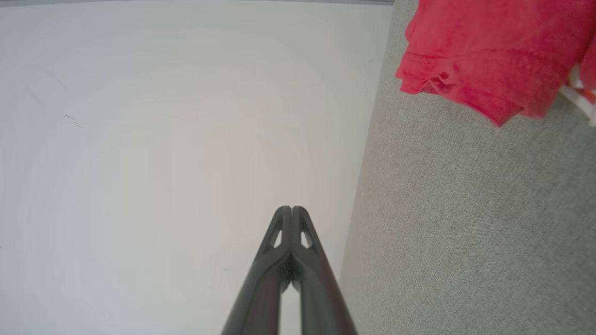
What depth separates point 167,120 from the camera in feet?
1.888

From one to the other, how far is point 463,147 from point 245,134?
0.493 metres

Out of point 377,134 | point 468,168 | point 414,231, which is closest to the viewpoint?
point 468,168

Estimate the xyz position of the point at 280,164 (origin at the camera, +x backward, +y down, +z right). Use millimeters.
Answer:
(-660, -6, -43)

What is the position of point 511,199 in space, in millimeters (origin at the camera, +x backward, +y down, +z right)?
(-150, 18, 121)

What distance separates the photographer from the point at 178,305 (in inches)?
33.54

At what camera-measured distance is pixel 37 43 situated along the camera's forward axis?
47.4cm

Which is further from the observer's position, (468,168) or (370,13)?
(370,13)

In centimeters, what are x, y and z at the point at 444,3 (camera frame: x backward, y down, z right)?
(-15.3, -9.6, 8.6)

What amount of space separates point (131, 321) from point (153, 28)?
3.095 feet

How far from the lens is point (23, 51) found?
0.477m

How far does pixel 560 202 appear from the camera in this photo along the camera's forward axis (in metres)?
0.124

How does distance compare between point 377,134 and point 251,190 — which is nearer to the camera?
point 377,134

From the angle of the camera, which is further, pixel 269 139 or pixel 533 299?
pixel 269 139

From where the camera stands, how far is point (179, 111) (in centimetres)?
57.0

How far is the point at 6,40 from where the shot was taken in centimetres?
46.4

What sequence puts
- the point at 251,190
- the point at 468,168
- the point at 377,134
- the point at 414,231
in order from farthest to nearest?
the point at 251,190 > the point at 377,134 > the point at 414,231 > the point at 468,168

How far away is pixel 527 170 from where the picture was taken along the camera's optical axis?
14.1cm

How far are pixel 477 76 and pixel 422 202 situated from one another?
0.460 ft

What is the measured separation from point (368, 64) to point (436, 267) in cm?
46.7

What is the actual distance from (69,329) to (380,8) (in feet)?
4.359

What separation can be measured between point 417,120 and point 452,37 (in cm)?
10.5

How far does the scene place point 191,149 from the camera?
2.011 ft
